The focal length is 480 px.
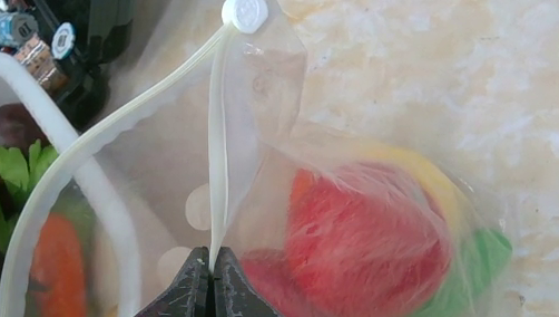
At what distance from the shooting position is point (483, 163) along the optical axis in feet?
1.159

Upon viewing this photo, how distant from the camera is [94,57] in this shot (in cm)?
47.4

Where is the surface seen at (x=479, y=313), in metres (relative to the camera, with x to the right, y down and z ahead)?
(0.126, 0.098, 0.314)

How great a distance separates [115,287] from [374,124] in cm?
23.9

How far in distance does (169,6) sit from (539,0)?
14.05 inches

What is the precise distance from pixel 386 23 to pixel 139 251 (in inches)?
11.34

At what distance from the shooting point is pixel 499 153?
1.153 feet

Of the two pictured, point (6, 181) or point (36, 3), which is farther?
point (36, 3)

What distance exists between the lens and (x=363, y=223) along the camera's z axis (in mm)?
225

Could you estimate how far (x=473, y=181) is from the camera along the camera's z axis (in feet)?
1.153

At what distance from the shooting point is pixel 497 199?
34.1 centimetres

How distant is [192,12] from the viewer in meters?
0.524

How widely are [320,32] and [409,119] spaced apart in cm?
12.2

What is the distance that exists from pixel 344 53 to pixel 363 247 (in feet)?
0.809

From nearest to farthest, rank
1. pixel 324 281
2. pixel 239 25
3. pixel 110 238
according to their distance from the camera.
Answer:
pixel 239 25
pixel 324 281
pixel 110 238

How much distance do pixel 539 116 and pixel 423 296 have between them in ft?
0.619

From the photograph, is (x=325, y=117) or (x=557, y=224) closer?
(x=557, y=224)

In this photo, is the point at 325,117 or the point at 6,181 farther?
the point at 325,117

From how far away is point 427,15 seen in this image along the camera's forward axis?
0.414 m

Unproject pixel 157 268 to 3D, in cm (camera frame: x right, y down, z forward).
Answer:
(-6.6, 6.0, 25.3)

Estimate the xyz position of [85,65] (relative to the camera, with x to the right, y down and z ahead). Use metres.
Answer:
(-0.202, -0.097, 0.487)

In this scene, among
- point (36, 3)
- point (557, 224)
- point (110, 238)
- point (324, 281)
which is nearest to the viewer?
point (324, 281)

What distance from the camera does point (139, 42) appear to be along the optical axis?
54.0 cm
